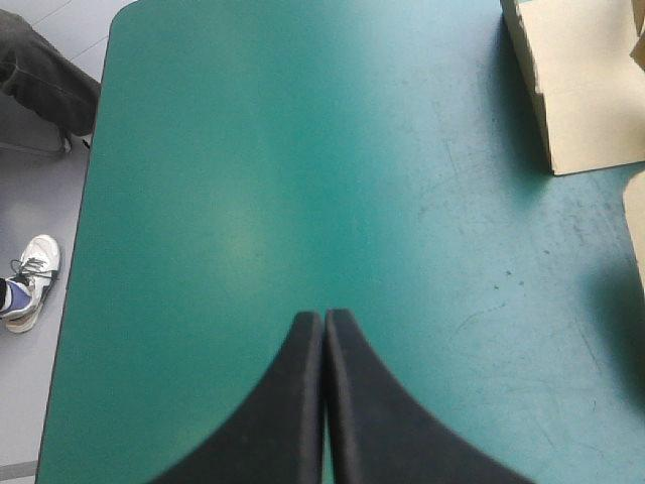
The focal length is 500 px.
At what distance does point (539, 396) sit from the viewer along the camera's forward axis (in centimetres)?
30.5

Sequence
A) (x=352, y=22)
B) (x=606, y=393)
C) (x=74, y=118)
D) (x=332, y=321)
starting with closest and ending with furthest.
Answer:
(x=332, y=321) → (x=606, y=393) → (x=352, y=22) → (x=74, y=118)

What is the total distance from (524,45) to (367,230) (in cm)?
19.0

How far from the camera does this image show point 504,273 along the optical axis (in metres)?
0.345

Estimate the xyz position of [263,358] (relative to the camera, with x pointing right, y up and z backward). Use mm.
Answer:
(-40, -103, -362)

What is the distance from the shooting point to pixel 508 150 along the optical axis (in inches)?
15.21

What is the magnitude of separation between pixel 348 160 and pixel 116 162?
0.777 feet

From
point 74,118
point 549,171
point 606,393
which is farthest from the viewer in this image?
point 74,118

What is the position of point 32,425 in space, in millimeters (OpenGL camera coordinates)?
(-770, -561, -1357)

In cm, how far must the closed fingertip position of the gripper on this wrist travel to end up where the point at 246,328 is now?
26.8

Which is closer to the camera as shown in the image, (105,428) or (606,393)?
(606,393)

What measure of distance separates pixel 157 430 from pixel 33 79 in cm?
113.6

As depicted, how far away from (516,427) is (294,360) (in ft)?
0.862

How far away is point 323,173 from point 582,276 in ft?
0.679

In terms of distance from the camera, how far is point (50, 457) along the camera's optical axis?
373 millimetres

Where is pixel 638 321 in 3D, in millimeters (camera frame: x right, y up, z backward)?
(197, -64, -310)

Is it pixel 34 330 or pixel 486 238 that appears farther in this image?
pixel 34 330

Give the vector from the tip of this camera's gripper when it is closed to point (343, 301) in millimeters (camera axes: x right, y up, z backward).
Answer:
(17, -31, -246)

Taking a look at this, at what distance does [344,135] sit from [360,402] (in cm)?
37.1

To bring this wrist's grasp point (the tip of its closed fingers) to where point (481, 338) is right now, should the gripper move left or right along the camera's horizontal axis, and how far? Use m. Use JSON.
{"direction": "right", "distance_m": 0.105}

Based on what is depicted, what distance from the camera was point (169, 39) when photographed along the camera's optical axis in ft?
1.839

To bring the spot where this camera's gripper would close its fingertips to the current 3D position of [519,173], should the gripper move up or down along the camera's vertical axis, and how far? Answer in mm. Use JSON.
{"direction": "up", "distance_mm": 64}

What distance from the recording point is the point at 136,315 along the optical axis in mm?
409

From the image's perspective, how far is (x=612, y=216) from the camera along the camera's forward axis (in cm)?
34.3

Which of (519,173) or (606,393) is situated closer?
(606,393)

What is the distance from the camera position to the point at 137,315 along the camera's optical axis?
1.340 feet

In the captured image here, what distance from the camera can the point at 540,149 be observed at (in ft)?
1.245
